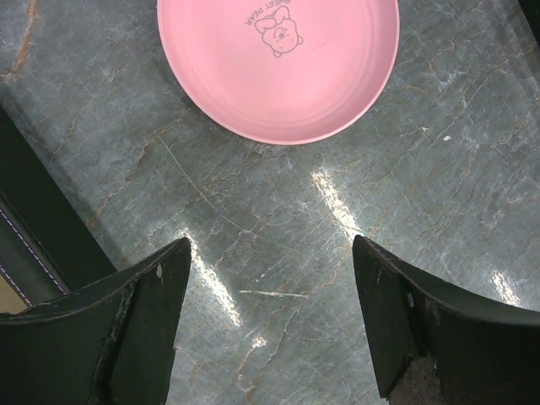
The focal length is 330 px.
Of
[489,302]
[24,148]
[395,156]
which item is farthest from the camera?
[395,156]

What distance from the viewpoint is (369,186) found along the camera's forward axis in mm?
323

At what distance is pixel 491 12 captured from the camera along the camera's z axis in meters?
0.326

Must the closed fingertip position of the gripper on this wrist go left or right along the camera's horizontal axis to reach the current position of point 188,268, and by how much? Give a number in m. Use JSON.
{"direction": "left", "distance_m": 0.037}

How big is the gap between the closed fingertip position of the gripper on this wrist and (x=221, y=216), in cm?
15.9

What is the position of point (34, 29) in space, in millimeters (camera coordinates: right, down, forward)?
(-191, -138, 260)

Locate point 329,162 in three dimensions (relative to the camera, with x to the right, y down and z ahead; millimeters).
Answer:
(51, -39, 313)

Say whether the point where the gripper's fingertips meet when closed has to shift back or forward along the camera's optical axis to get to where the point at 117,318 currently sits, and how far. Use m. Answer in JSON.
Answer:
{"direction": "back", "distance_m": 0.068}

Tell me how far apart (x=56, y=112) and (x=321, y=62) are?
0.229 m

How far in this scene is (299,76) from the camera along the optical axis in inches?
11.54

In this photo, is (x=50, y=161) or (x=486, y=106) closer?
(x=50, y=161)

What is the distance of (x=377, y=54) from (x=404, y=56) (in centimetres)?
4.2

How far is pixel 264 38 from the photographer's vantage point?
0.285m

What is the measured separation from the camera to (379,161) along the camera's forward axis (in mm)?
322

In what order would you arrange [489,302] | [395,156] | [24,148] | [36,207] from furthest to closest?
1. [395,156]
2. [24,148]
3. [36,207]
4. [489,302]

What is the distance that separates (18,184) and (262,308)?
22.0cm

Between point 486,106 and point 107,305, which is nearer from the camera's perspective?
point 107,305

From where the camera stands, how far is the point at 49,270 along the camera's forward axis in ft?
0.684

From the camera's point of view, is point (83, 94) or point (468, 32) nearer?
point (83, 94)

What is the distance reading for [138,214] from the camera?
0.945 ft

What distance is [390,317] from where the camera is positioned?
0.100 meters

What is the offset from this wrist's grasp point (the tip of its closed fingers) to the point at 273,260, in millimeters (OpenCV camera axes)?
(0, 35, 164)

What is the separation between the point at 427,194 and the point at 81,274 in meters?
0.315

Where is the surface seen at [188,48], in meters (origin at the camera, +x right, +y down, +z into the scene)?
(-0.071, -0.128, 0.271)

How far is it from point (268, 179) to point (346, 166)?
0.076 m

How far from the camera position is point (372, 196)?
0.324 meters

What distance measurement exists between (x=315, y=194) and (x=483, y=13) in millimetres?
247
